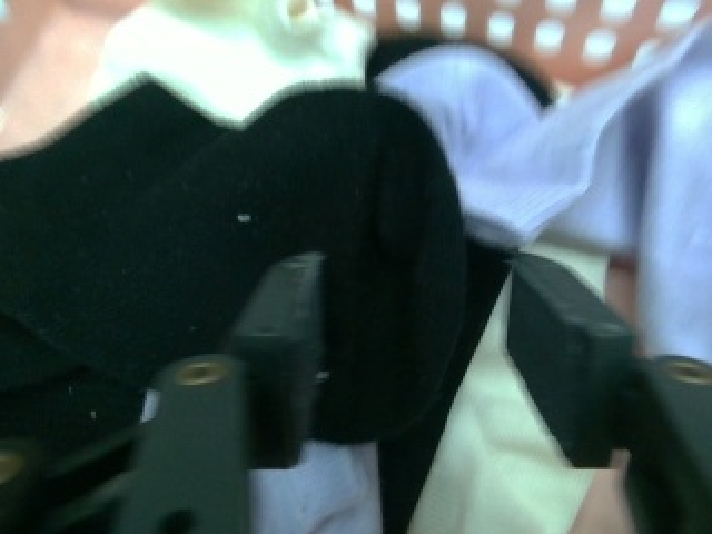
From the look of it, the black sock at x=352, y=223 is 13.2 cm from the camera.
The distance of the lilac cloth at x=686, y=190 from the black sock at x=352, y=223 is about 8.9 cm.
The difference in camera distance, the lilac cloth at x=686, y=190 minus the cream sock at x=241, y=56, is -3.5 cm.
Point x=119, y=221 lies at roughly 15.0 cm from the camera.
